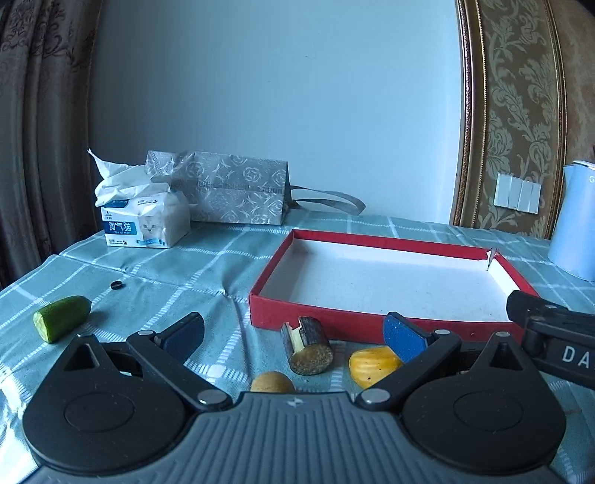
The surface at [266, 162] and the surface at [427, 389] sit about 45.8 centimetres from each other.
From the lens, the surface at [467, 286] is about 31.7 centimetres away.
The depth at the surface at [266, 162] is 46.9 centimetres.
In the real scene, the surface at [364, 245] and the surface at [337, 201] are separated by 22.3 centimetres, point to point.
The distance between the camera and the surface at [337, 201] comes out to 59.0 centimetres.
From the look of it, the surface at [315, 42] is 62.2 centimetres from the camera.
